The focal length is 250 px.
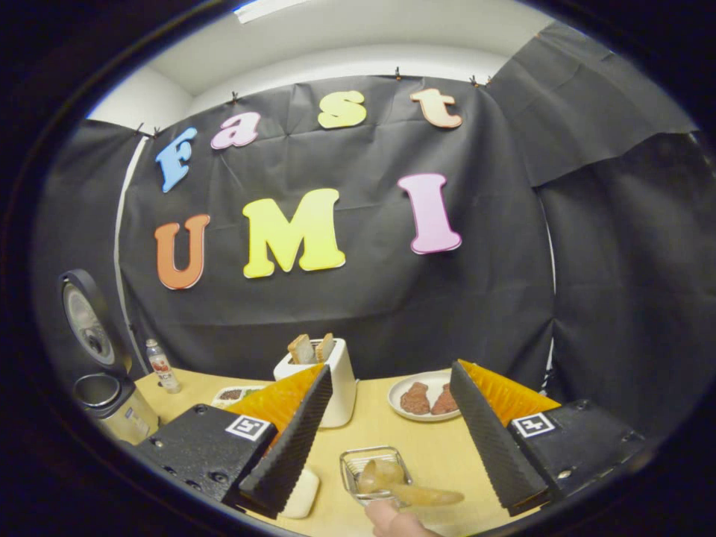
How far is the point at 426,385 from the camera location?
500mm

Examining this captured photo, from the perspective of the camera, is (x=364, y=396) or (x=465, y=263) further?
(x=465, y=263)

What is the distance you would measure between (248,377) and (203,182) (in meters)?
0.865

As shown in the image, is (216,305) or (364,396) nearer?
(364,396)

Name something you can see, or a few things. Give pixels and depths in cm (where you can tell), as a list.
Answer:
- small clear square holder (374, 468)
- light wooden table (427, 447): 28.3 cm
- round pale plate (401, 403): 44.1 cm
- white toaster (338, 384): 40.8 cm
- small clear bottle (162, 368)

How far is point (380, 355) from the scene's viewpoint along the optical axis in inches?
28.73

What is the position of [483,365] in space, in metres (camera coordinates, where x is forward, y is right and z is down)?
(0.702, 0.437, 0.395)

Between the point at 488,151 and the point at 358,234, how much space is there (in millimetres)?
650

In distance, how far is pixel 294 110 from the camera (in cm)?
81.6

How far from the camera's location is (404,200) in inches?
29.90

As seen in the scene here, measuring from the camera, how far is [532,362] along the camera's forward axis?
69.0cm

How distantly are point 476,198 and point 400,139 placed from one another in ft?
1.260

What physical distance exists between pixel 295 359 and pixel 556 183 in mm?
1010

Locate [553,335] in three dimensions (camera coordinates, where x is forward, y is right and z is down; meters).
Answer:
(0.665, 0.748, 0.294)

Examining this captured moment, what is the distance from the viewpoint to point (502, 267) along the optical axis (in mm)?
714

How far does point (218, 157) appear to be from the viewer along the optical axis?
771mm

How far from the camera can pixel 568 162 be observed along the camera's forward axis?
19.45 inches

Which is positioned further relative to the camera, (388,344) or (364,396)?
(388,344)
